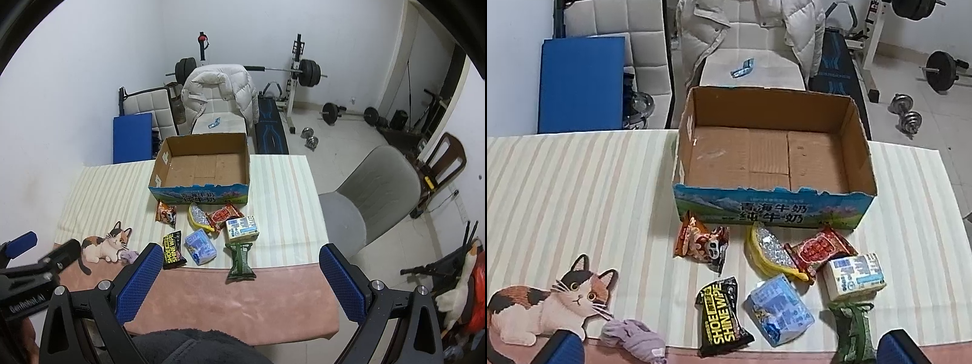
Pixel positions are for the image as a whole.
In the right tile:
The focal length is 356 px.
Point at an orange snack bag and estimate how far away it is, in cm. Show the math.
Location: (700, 241)
Opposite edges: (678, 233), (725, 250)
Size in pixels = √((725 - 678)² + (250 - 233)²) = 50 px
Physical size ≈ 8.3 cm
Depth = focal length × physical size / size in pixels = 356 × 8.3 / 50 = 59.1 cm
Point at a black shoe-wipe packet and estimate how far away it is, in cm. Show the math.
Location: (723, 318)
Opposite edges: (709, 284), (729, 351)
Size in pixels = √((729 - 709)² + (351 - 284)²) = 70 px
Physical size ≈ 10.6 cm
Depth = focal length × physical size / size in pixels = 356 × 10.6 / 70 = 53.9 cm
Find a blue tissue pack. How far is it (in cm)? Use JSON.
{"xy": [780, 310], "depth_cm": 51.9}
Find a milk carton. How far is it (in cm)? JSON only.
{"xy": [776, 207], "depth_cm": 55.3}
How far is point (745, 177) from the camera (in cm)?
65.2
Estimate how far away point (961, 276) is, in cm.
56.7
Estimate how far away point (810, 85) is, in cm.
161.1
